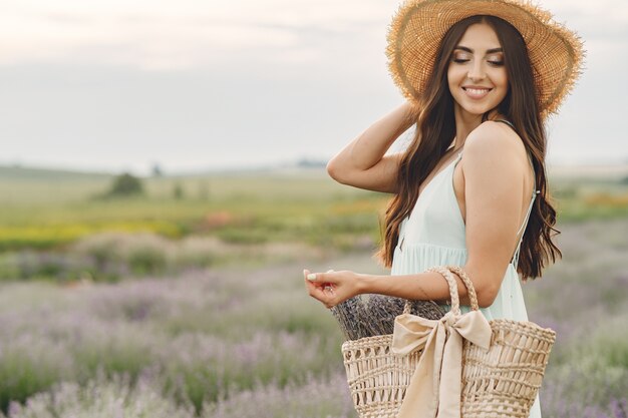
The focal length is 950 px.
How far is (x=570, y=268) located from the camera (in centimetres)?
1041

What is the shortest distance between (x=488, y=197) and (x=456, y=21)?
0.59 m

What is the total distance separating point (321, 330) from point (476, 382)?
509cm

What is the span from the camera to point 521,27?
2432 millimetres

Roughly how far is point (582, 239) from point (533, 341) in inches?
562

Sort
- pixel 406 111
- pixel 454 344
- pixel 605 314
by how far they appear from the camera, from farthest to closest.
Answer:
1. pixel 605 314
2. pixel 406 111
3. pixel 454 344

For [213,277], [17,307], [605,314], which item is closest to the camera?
[605,314]

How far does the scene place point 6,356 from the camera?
5.65m

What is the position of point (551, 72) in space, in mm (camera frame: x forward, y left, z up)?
(2562, -643, 370)

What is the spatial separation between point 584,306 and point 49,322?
4.49 metres

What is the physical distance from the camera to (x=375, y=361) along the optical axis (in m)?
2.22

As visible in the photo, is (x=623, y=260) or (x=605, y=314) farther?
(x=623, y=260)

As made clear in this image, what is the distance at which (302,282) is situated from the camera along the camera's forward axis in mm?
10484

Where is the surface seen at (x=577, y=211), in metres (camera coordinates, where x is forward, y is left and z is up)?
(25.83, -7.19, -0.05)

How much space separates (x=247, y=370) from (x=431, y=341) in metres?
3.42

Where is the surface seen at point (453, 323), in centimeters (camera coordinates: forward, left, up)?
(211, -31, -26)

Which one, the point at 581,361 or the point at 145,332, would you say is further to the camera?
the point at 145,332

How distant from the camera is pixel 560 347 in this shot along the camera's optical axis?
619 centimetres

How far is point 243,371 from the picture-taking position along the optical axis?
17.7 feet

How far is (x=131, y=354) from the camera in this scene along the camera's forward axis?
6137mm

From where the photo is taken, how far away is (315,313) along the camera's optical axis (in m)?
7.55

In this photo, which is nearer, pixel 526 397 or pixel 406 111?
pixel 526 397

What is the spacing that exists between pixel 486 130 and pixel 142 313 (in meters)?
6.84
